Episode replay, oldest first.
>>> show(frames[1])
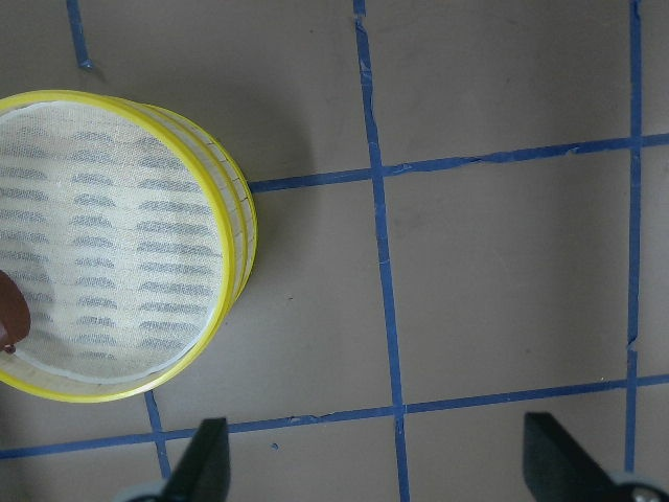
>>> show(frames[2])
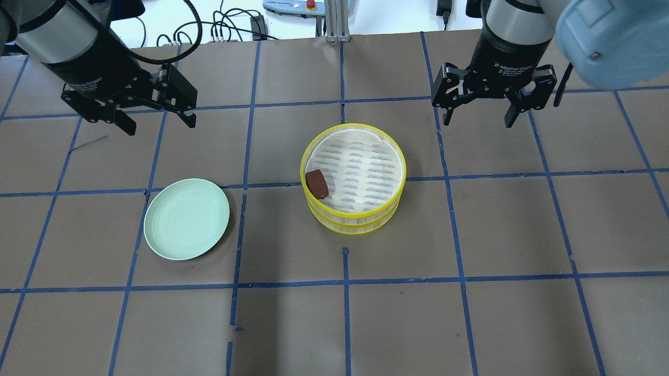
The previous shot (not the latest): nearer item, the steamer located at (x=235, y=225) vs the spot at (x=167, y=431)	The steamer located at (x=235, y=225).
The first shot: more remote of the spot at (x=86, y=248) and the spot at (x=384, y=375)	The spot at (x=384, y=375).
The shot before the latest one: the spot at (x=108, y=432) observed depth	49.5 centimetres.
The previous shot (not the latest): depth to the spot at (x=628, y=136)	43.6 centimetres.
